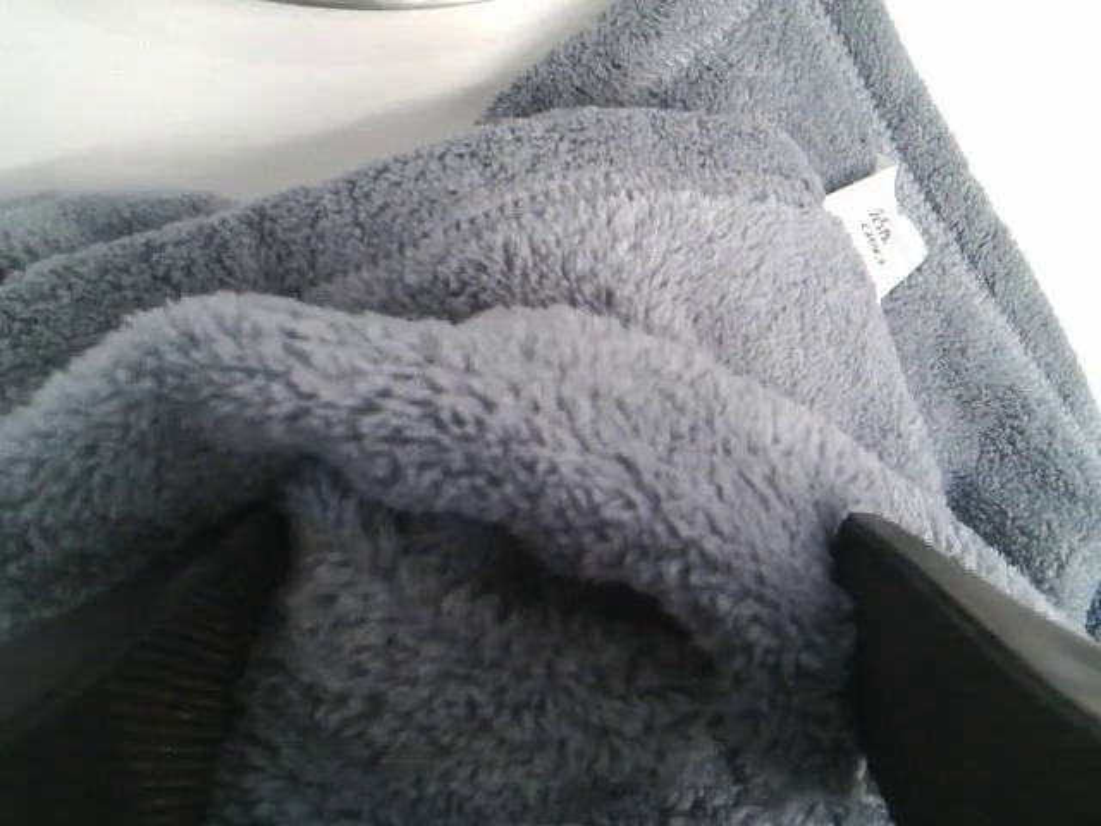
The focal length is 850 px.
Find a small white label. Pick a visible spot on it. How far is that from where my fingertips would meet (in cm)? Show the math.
Where the fingertips would meet: at (558, 615), depth ≈ 12.0 cm
Small white label: at (878, 233), depth ≈ 21.2 cm
Forward = object depth − fingertip depth = 21.2 − 12.0 = 9.2 cm
Right of the fingertips ≈ 8.0 cm
Down from the fingertips ≈ -7.0 cm
Straight-line distance = √(forward² + right² + down²) = √(9.2² + 8.0² + (-7.0)²) = 14.1 cm
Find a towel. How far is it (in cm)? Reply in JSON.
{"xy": [568, 394], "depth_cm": 9.6}
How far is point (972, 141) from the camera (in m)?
0.230
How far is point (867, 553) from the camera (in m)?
0.106
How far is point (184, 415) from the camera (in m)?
0.090
